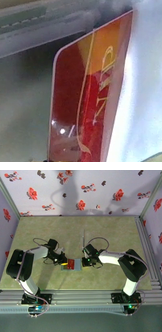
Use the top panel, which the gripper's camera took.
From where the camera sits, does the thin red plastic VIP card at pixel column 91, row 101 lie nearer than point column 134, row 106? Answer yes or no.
yes

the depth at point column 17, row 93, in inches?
3.9 inches

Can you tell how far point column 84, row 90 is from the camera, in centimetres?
10.6 centimetres

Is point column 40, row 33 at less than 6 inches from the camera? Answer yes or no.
yes

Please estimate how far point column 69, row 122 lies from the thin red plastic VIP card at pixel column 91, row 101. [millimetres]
11 millimetres

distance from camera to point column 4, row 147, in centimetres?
10.6 centimetres

